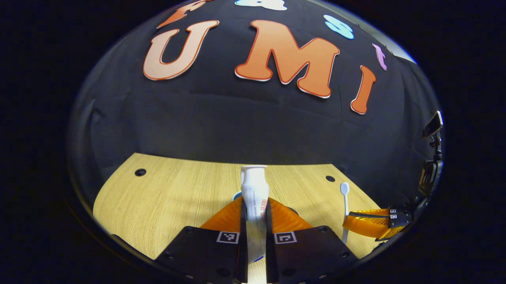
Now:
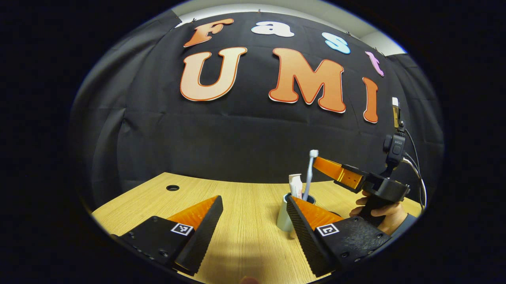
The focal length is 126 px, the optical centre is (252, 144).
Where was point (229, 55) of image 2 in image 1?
[196, 29]
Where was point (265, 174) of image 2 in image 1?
[229, 156]
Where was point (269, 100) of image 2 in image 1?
[235, 77]
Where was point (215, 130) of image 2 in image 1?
[176, 110]
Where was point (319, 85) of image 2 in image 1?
[303, 63]
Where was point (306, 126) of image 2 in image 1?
[278, 108]
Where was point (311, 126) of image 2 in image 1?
[284, 109]
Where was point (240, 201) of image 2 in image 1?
[201, 186]
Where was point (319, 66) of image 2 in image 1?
[308, 43]
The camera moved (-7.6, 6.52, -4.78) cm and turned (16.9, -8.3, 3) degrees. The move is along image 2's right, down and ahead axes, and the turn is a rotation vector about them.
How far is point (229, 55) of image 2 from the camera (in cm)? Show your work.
Match in image 1: (196, 29)
Lens distortion: too large to triangulate
Depth by eye ≈ 43.6 cm
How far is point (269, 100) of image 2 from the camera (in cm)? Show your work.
Match in image 1: (235, 77)
Lens distortion: too large to triangulate
Depth by eye ≈ 48.6 cm
